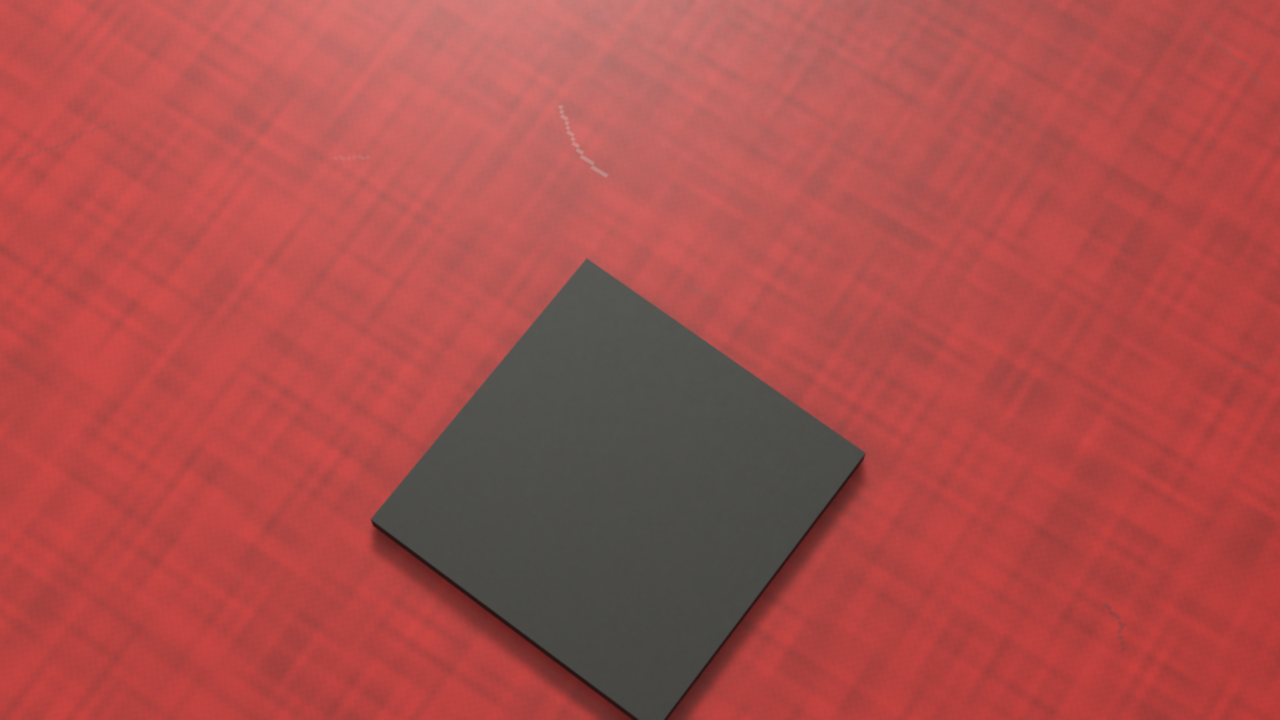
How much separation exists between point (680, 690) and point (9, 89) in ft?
0.517

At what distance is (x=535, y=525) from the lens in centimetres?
36.6

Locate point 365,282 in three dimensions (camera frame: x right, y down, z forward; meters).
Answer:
(-0.046, -0.013, 0.385)

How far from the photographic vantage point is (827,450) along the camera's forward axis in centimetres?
37.1

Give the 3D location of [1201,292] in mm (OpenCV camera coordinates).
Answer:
(94, -11, 385)

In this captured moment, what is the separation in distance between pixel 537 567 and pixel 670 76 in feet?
0.302

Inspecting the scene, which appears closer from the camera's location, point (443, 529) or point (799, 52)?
point (443, 529)

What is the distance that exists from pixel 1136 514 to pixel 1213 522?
12 mm

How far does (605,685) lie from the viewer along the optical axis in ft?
1.171

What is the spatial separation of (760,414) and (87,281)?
11.5 cm

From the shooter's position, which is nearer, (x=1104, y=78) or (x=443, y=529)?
(x=443, y=529)

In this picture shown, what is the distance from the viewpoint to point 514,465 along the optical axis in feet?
1.213

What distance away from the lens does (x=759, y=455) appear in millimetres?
370

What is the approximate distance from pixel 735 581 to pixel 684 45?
0.322 feet

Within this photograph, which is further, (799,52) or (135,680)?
(799,52)

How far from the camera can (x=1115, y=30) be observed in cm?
40.2

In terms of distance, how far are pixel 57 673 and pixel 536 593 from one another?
0.077 meters

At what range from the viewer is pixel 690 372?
1.231 ft

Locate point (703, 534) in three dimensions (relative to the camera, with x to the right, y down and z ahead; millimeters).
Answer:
(10, 28, 366)

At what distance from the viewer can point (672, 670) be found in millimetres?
358

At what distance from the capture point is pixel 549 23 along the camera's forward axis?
1.321 feet
